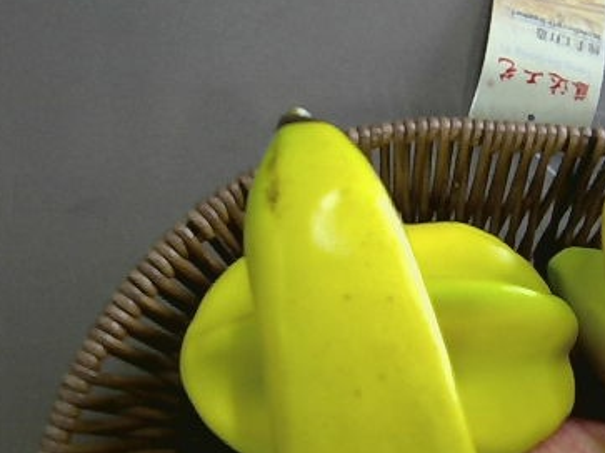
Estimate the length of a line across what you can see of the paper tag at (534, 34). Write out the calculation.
True span ≈ 4.1 cm
Edges: (490, 27), (603, 47)
Span in pixels = √((603 - 490)² + (47 - 27)²) = 115 px
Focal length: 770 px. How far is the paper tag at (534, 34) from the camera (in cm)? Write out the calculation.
Depth = focal length × true span / span in pixels = 770 × 4.1 / 115 = 27.5 cm
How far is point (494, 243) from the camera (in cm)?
20.8
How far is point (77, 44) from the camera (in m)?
0.24
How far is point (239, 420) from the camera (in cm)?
17.9
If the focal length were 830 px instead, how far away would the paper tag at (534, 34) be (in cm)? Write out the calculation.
Depth = focal length × true span / span in pixels = 830 × 4.1 / 115 = 29.6 cm
